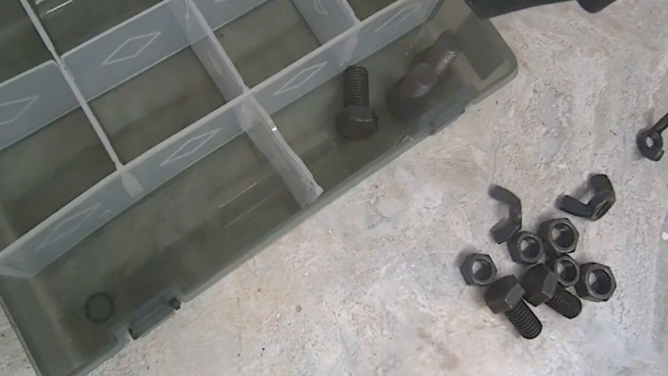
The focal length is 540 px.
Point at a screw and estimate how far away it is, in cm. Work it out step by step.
Position in the image: (359, 119)
Endpoints: (357, 65), (357, 139)
Size in the image = 139 - 65 = 74 px
Real size ~ 4.5 cm
Depth = focal length * real size / size in the image = 540 * 4.5 / 74 = 32.8 cm
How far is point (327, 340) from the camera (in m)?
0.310
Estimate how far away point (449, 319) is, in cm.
32.3
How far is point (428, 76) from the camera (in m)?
0.318
